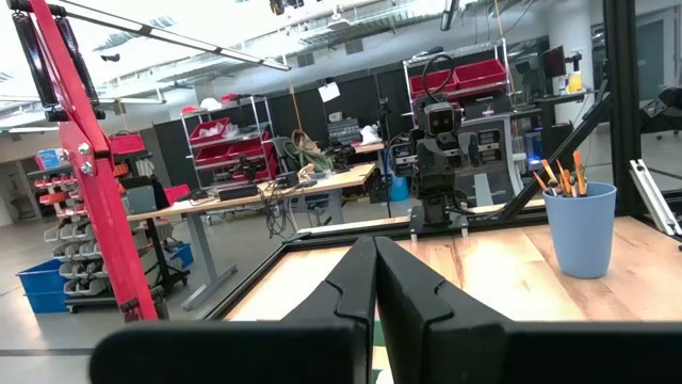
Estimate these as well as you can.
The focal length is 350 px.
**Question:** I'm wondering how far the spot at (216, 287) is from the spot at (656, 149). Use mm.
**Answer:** ~5384 mm

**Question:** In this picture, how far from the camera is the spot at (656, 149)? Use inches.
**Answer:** ~169.3 in

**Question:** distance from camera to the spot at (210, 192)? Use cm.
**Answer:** ~265.2 cm

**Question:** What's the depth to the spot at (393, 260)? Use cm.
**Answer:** ~8.6 cm

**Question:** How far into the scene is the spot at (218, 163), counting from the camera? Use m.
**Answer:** ~4.944 m

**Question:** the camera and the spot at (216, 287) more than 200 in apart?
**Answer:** no

